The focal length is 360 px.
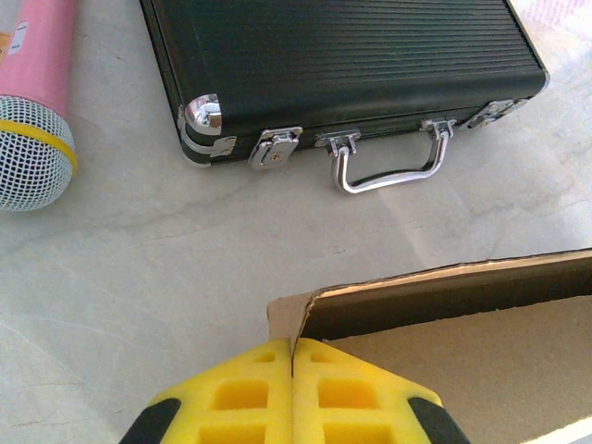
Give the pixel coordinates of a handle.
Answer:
[392,179]

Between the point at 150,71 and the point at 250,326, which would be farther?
the point at 150,71

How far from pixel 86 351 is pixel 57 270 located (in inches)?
1.83

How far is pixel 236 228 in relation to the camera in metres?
0.236

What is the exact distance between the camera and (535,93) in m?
0.297

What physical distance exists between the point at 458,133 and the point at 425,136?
40 mm

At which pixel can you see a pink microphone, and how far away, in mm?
[37,92], 182 mm

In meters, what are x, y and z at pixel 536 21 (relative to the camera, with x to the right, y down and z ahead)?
(0.300, -0.246, 0.440)

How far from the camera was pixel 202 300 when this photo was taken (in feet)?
0.708

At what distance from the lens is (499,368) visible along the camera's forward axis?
0.434ft

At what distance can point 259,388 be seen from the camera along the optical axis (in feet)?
0.233

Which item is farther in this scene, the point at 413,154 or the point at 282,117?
the point at 413,154

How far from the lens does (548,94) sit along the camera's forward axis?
402 mm

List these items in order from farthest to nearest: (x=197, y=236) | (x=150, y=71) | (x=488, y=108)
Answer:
(x=488, y=108), (x=150, y=71), (x=197, y=236)

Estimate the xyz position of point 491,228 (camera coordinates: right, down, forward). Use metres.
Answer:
(0.173, 0.005, 0.311)

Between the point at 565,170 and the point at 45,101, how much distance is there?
449 mm

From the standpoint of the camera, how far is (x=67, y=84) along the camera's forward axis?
20.8 centimetres

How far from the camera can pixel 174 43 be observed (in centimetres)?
19.1

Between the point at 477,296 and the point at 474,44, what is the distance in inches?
8.70
